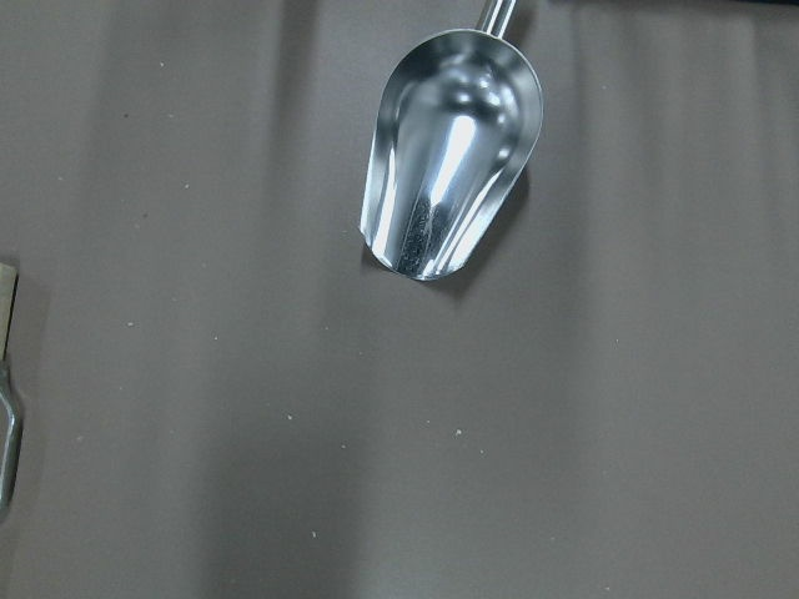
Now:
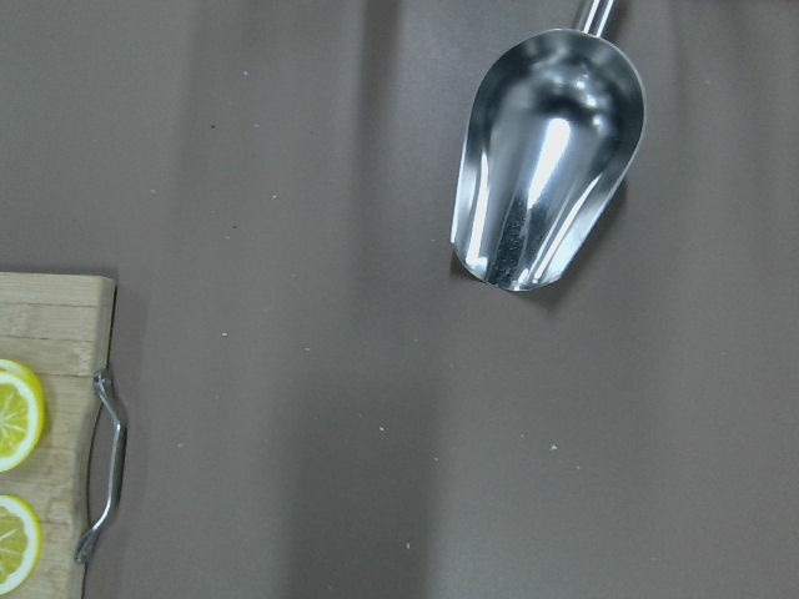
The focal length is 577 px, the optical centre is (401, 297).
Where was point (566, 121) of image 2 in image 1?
[470, 118]
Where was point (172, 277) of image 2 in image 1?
[78, 266]
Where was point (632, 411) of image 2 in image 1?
[533, 397]
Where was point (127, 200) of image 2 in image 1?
[33, 187]
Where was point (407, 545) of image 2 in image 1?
[314, 535]
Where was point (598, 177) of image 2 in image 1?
[499, 172]
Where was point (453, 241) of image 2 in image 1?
[363, 232]
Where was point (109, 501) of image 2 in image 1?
[1, 497]
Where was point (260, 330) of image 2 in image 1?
[168, 319]
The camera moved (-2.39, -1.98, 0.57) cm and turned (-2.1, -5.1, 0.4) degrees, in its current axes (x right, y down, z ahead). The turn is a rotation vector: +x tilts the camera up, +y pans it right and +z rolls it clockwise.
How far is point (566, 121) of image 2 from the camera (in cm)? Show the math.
Match in image 1: (470, 118)
Lens distortion: small
With the camera's turn undone = (470, 118) rotated by (2.1, 5.1, -0.4) degrees = (523, 91)
Parallax in x = 523 - 566 = -43 px
Pixels from centre = 523 - 401 = 122 px
Depth = (focal length × move right - pixels from centre × move ahead) / parallax = (577 × (-2.39) - 122 × 0.57) / (-43) = (-1379.03 - 69.54) / (-43) = -1448.57 / (-43) = 33.7 cm
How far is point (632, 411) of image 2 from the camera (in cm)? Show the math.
Match in image 1: (533, 397)
Lens distortion: small
With the camera's turn undone = (533, 397) rotated by (2.1, 5.1, -0.4) degrees = (588, 376)
Parallax in x = 588 - 632 = -44 px
Pixels from centre = 588 - 401 = 187 px
Depth = (focal length × move right - pixels from centre × move ahead) / parallax = (577 × (-2.39) - 187 × 0.57) / (-44) = (-1379.03 - 106.59) / (-44) = -1485.62 / (-44) = 33.8 cm
